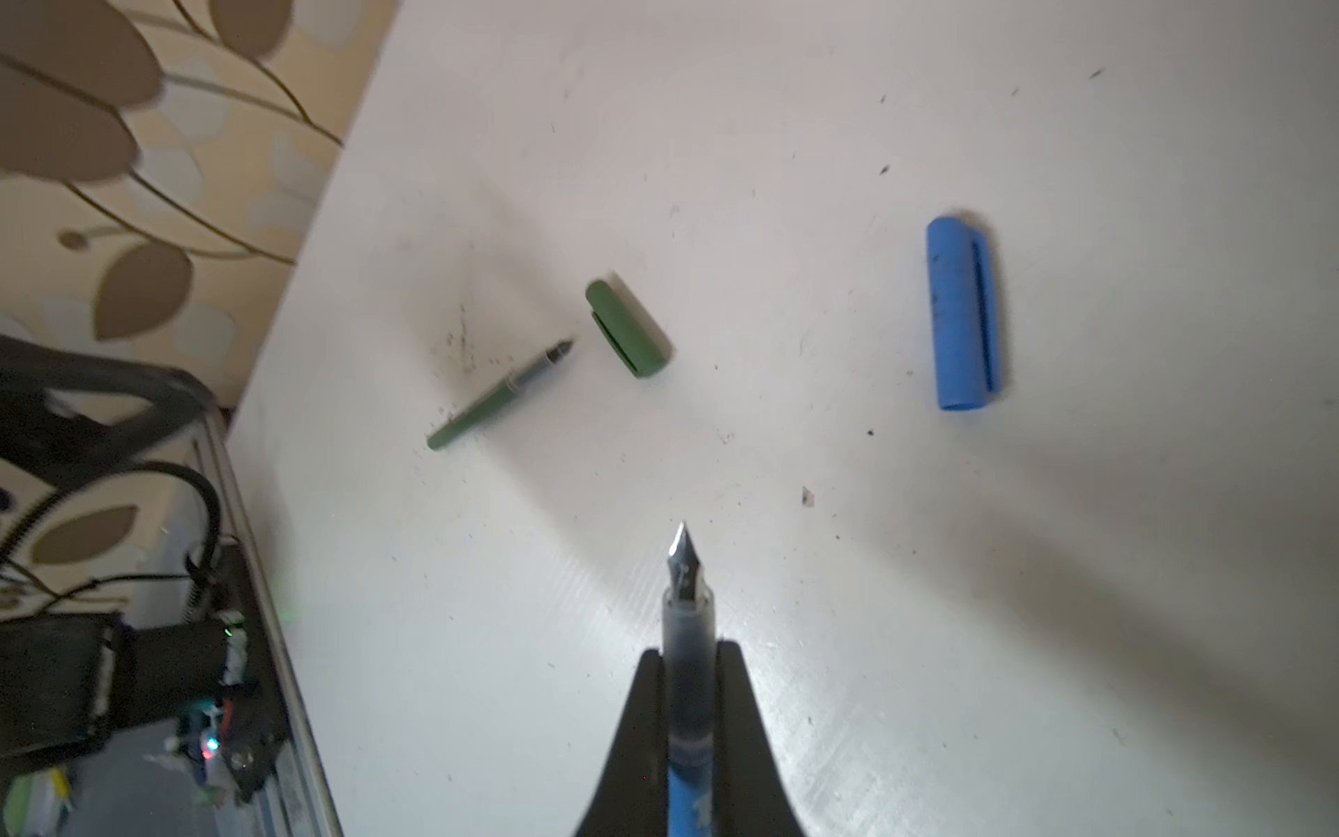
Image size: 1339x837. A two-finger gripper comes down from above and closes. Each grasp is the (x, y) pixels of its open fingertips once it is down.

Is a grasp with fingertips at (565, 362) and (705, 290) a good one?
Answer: No

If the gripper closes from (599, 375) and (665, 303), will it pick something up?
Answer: Yes

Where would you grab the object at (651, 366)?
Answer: [[600, 365], [652, 299]]

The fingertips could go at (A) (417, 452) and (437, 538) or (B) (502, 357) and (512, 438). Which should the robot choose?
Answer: B

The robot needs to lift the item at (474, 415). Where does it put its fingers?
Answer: [[497, 376], [504, 428]]

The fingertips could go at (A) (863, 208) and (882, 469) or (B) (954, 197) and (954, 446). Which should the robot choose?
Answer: B

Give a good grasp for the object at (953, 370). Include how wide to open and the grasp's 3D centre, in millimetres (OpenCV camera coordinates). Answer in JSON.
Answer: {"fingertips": [[947, 182], [977, 467]], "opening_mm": 90, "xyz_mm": [88, -27, 150]}

